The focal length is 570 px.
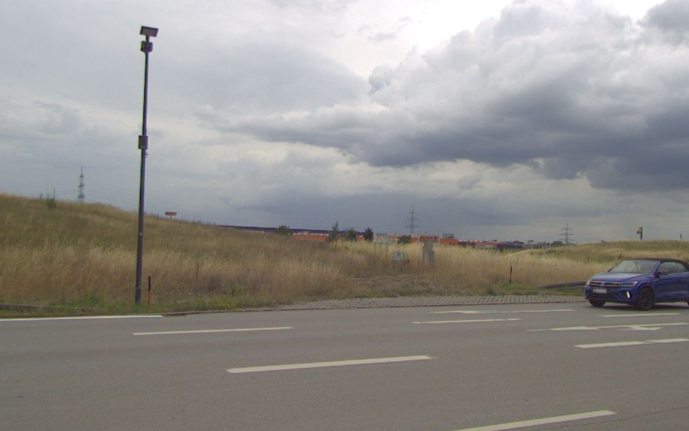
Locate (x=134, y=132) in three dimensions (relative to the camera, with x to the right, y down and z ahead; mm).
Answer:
(-5546, -2087, 14936)

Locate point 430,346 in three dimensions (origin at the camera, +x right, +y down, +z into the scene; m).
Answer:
(1.31, 1.93, 8.73)

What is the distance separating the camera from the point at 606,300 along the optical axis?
1897cm

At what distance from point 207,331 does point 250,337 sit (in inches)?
38.1

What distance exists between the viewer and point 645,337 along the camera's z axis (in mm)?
10468

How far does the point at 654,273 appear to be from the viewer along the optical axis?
59.1ft

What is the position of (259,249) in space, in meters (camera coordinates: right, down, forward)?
(-4.13, 1.62, 27.67)

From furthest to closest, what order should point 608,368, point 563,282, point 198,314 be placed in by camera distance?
point 563,282
point 198,314
point 608,368

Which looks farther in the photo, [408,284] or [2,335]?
[408,284]

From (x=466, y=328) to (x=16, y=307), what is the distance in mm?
9893

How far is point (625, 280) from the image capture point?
18.2 metres

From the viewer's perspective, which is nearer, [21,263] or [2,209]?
[21,263]

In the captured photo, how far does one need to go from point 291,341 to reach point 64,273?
11.8 m

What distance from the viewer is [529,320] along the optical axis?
41.5 feet

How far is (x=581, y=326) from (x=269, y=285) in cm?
999

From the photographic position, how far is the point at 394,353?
8111 millimetres

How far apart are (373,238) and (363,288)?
1916 centimetres

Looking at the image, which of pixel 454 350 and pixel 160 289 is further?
pixel 160 289

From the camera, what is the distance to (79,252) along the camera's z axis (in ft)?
62.9

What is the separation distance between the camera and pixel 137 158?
48.7ft

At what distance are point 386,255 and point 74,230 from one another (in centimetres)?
1630

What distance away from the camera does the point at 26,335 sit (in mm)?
9098

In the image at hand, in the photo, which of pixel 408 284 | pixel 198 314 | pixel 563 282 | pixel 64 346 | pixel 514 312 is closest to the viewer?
pixel 64 346
